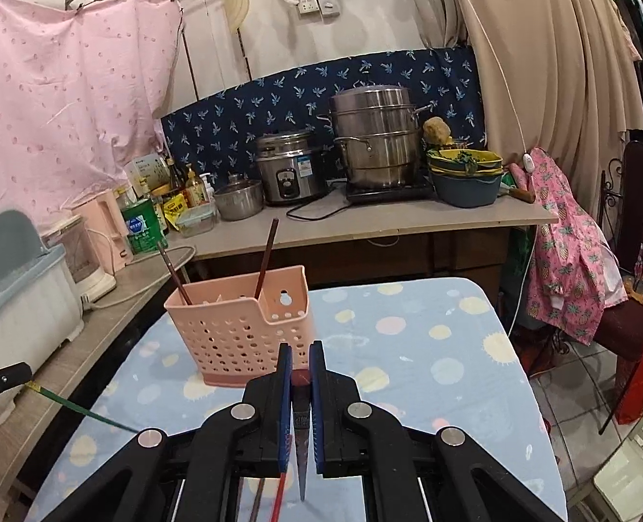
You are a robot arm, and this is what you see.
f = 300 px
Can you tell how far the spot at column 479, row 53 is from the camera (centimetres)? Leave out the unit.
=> 82.0
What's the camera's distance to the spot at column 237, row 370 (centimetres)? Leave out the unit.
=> 38.5
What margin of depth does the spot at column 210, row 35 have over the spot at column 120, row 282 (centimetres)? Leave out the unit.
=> 38.9
